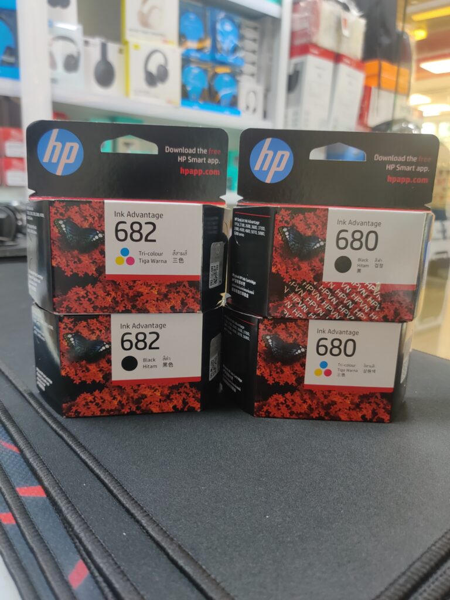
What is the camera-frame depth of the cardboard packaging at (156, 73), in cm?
156.2
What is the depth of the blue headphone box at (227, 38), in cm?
168.8
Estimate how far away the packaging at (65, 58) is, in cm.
137.7
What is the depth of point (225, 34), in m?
1.66
